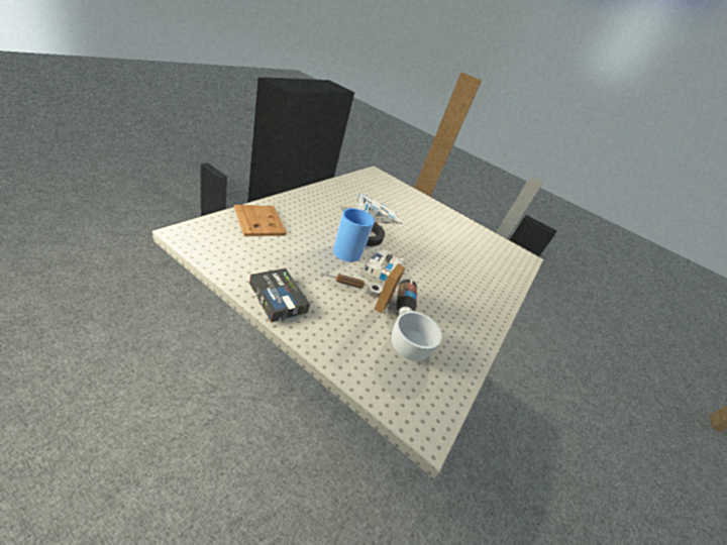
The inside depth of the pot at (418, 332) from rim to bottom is 4.7 centimetres.
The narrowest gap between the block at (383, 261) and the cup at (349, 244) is 2.8 centimetres.
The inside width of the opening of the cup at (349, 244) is 7.6 centimetres.
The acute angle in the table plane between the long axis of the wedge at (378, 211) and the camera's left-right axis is 21°.
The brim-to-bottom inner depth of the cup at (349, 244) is 11.4 centimetres.
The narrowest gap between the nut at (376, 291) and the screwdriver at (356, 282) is 1.0 centimetres.
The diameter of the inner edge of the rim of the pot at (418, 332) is 9.2 centimetres.
